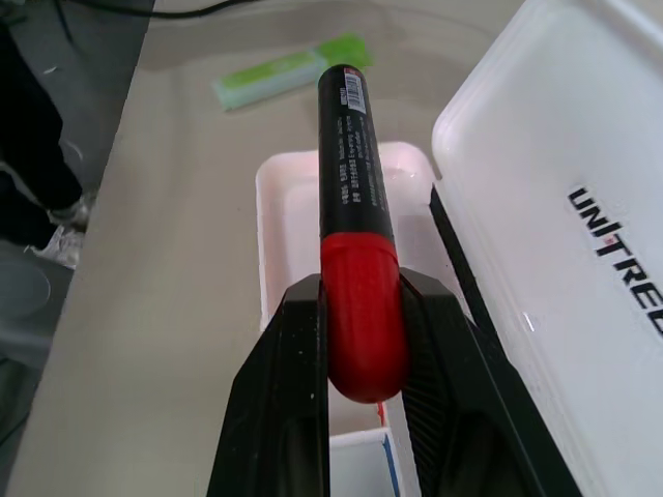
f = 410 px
Question: If I'm looking through this camera, how far away is the red marker at pixel (369, 356)? Reply in plain English.
Answer: Depth: 3.0 inches.

Question: Please work out how wide the red marker at pixel (369, 356) is. Reply in plain English.
Answer: Roughly 0.7 inches.

Question: Quick check: how far is the red marker at pixel (369, 356) from the light green marker at pixel (261, 82)? Reply in plain English.
Answer: Approximately 9.4 inches.

Question: Where along the depth axis is the light green marker at pixel (261, 82), counting from the camera? Reply in plain English.
Answer: About 10.7 inches from the camera.

